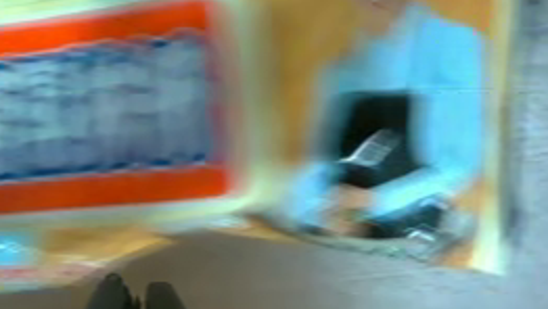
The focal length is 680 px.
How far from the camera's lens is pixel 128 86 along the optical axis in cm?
14.3

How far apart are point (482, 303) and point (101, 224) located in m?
0.146

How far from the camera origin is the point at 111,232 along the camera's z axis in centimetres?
15.7

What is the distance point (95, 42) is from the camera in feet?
0.454

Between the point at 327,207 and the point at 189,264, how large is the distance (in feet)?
0.255

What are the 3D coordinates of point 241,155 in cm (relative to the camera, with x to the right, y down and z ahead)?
(-0.7, 0.0, 15.0)

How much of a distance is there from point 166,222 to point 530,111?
0.115 meters

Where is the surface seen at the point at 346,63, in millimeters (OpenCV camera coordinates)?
(14, -19, 144)

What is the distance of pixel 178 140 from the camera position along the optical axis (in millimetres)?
148

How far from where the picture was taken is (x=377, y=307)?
243 millimetres

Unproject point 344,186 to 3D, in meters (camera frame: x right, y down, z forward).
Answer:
(0.014, 0.006, 0.153)

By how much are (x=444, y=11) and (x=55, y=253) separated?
0.103 metres

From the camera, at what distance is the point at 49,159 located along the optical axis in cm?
14.8

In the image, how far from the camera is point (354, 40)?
0.469 ft

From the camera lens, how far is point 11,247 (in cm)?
15.9

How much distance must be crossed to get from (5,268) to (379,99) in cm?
9.8

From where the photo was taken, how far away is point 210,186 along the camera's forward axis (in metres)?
0.152
